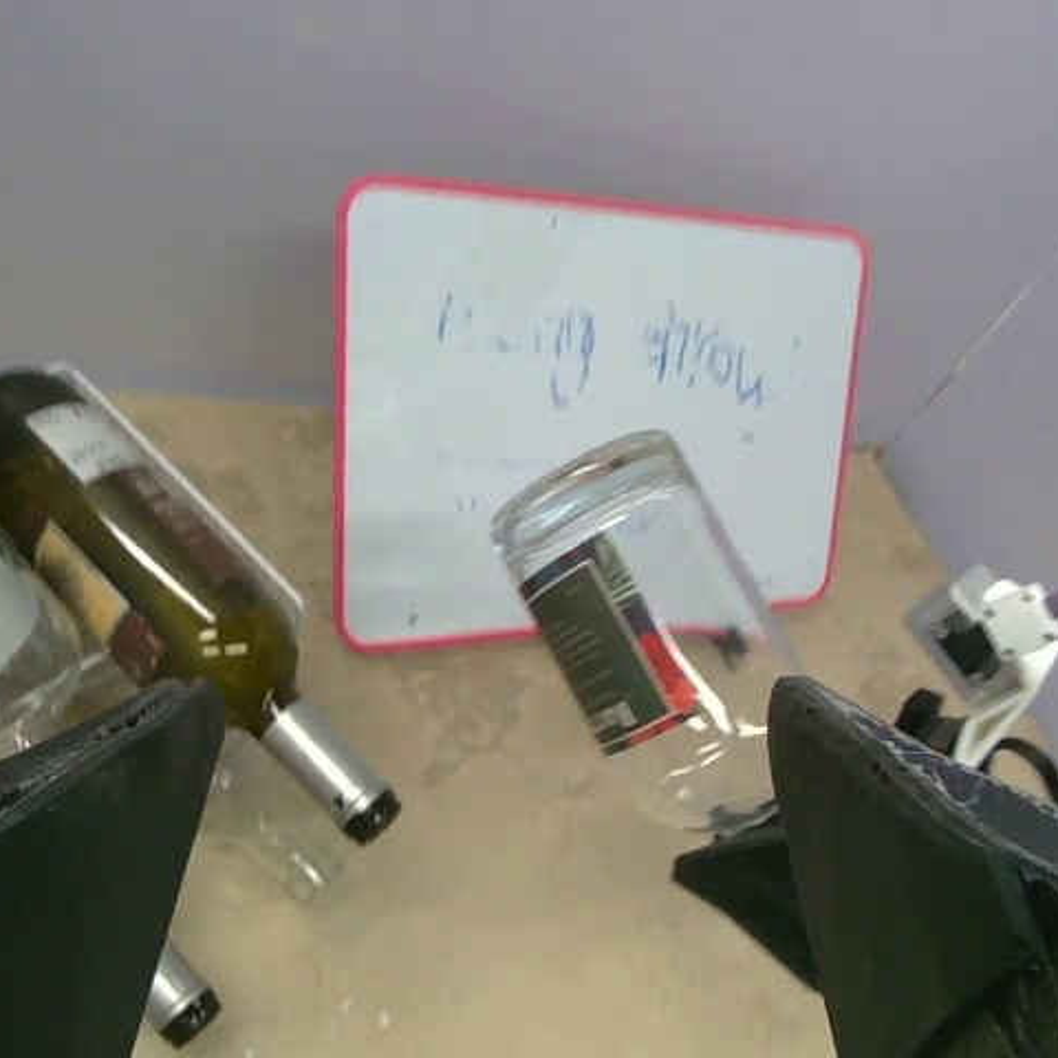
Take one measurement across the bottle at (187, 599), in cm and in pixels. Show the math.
Physical size ≈ 7.0 cm
Edge pixels: (117, 661), (237, 557)
Size in pixels = √((237 - 117)² + (661 - 557)²) = 159 px
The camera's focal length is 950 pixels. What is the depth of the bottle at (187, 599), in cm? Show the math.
Depth = focal length × physical size / size in pixels = 950 × 7.0 / 159 = 41.8 cm
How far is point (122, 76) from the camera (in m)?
0.552
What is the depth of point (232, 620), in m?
0.433
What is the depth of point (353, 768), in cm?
42.8
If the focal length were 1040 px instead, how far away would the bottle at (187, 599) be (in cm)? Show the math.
Depth = focal length × physical size / size in pixels = 1040 × 7.0 / 159 = 45.8 cm
